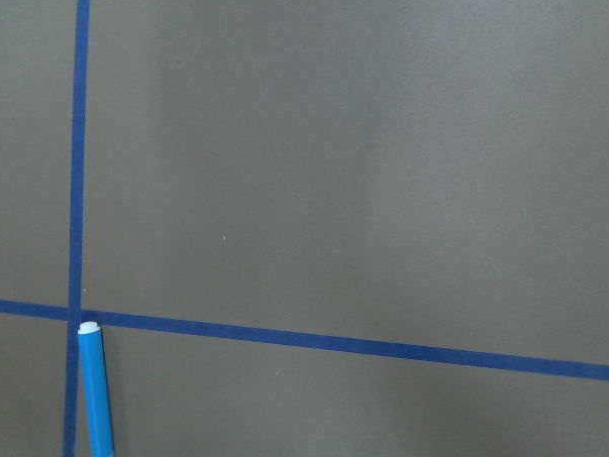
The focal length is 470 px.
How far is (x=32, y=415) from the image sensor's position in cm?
35.9

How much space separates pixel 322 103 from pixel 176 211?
12.8 centimetres

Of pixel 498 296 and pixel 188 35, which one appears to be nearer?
pixel 498 296

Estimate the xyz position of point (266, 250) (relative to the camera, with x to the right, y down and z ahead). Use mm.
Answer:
(-27, 15, 325)

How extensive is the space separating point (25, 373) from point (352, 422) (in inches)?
9.84

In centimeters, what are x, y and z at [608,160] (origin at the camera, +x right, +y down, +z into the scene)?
(19.0, -4.2, 28.8)

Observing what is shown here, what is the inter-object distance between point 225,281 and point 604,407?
0.262 meters

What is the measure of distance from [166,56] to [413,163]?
18.8 cm

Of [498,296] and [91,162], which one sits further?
[91,162]

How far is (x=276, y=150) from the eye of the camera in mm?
319

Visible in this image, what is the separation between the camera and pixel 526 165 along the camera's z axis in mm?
295

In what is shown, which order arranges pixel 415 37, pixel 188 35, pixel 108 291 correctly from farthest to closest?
pixel 108 291 → pixel 188 35 → pixel 415 37

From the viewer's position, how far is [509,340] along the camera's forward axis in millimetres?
304

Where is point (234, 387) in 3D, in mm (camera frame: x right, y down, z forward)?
(-50, 114, 334)

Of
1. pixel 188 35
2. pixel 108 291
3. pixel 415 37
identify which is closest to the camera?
pixel 415 37

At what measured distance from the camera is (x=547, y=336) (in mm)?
300

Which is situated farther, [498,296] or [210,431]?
[210,431]

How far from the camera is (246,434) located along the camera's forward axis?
0.335 m

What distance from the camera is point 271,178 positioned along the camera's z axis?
0.321 m

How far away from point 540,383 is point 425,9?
0.254 meters

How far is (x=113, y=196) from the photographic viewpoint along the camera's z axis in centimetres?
33.9

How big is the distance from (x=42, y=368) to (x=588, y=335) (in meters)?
0.386

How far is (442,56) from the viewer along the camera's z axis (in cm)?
29.9
